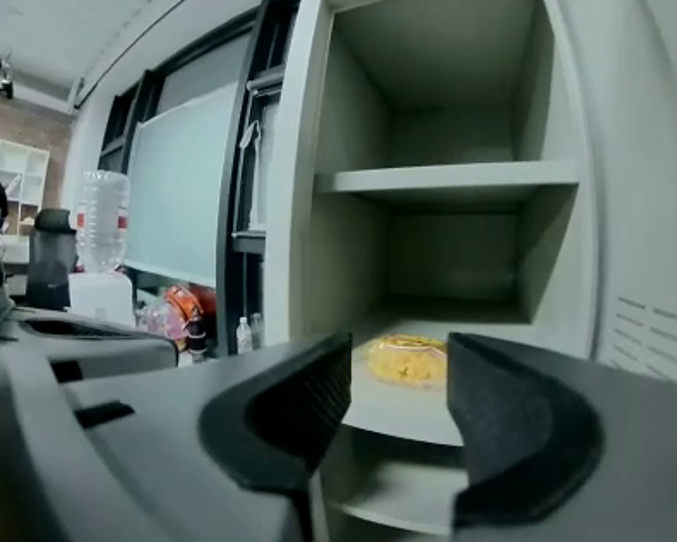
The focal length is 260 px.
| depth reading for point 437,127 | 51 centimetres |
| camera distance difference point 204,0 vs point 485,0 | 96 centimetres |
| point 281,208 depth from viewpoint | 24 centimetres |
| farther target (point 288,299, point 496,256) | Point 496,256 |
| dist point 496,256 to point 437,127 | 33 centimetres |
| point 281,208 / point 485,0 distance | 33 centimetres |
